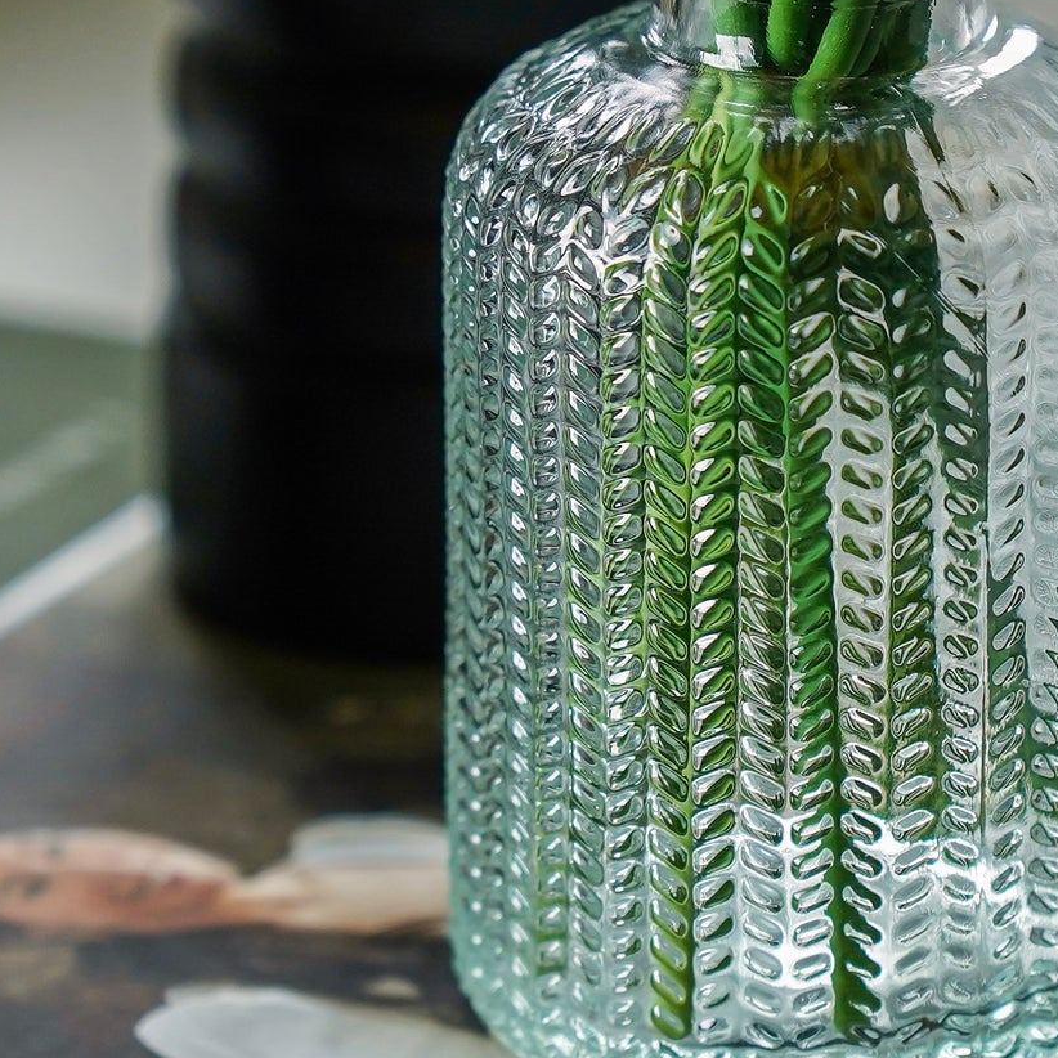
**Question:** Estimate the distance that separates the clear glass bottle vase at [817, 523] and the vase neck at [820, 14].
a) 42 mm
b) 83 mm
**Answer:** a

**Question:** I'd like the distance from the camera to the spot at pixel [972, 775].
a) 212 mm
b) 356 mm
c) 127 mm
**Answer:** b

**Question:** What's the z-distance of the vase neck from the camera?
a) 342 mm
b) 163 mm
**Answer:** a

